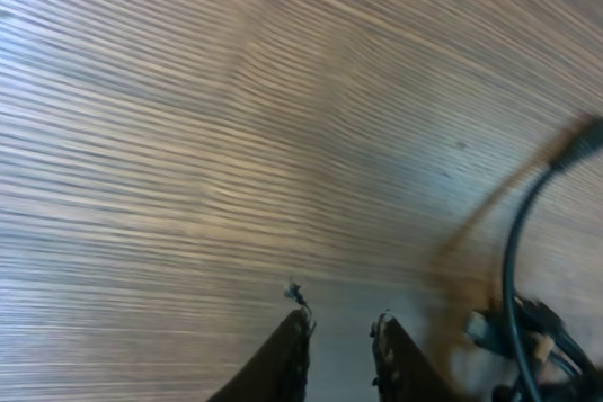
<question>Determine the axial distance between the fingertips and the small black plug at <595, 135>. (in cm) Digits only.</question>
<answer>12.7</answer>
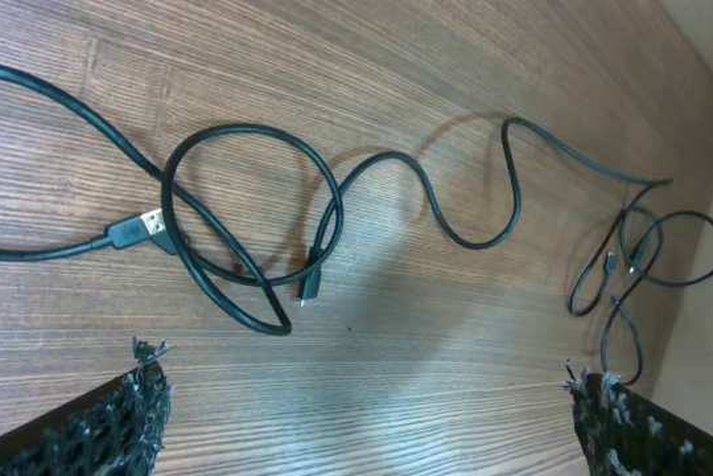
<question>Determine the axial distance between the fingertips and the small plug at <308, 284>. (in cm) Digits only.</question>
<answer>19.6</answer>
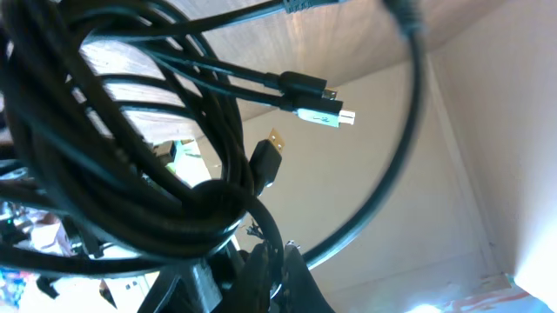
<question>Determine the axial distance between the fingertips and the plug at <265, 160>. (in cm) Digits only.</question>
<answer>5.1</answer>
